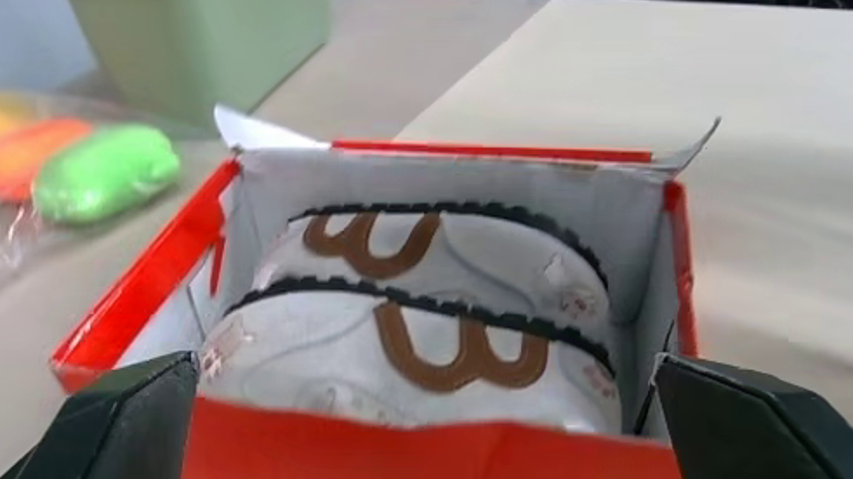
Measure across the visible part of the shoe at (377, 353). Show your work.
Real size: about 14.3 cm
Opposite edges: (214, 330), (616, 387)
Size in the image = sqrt((616 - 214)^2 + (387 - 330)^2) = 406 px
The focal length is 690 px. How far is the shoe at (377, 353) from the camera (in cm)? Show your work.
Distance from the camera = focal length * real size / size in the image = 690 * 14.3 / 406 = 24.3 cm
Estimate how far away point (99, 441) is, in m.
0.071
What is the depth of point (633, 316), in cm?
28.3
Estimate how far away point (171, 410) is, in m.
0.093
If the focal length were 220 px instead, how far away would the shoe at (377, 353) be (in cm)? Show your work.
Distance from the camera = focal length * real size / size in the image = 220 * 14.3 / 406 = 7.7 cm
